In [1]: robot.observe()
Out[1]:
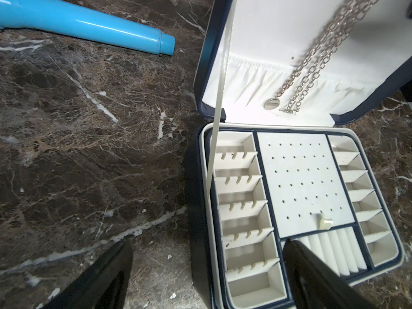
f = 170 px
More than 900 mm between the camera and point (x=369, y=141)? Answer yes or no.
no
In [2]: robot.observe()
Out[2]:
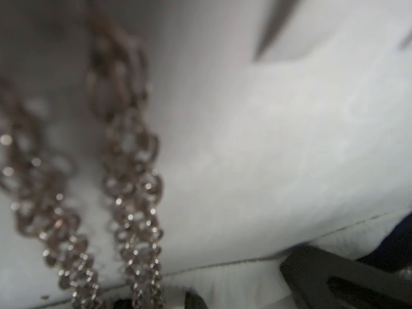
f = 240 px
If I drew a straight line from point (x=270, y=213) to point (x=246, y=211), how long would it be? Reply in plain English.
The distance from point (x=270, y=213) to point (x=246, y=211) is 10 mm.
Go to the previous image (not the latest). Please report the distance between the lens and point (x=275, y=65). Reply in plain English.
Seen from the camera, point (x=275, y=65) lies at a depth of 159 mm.
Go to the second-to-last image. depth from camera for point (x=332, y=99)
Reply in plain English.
The distance between the camera and point (x=332, y=99) comes out to 213 mm.
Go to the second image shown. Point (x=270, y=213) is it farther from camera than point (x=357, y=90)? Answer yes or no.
yes
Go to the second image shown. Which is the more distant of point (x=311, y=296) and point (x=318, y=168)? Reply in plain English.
Of point (x=311, y=296) and point (x=318, y=168), the more remote from the camera is point (x=311, y=296).
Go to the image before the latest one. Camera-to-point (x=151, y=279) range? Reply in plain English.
Point (x=151, y=279) lies at roughly 178 mm from the camera.
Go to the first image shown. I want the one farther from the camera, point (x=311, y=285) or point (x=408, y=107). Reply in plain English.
Given point (x=311, y=285) and point (x=408, y=107), the farther one from the lens is point (x=408, y=107).
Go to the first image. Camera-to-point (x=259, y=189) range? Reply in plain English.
The distance from the camera to point (x=259, y=189) is 170 mm.
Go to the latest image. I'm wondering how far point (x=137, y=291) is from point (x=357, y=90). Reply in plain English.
Point (x=137, y=291) lies at a distance from point (x=357, y=90) of about 81 mm.
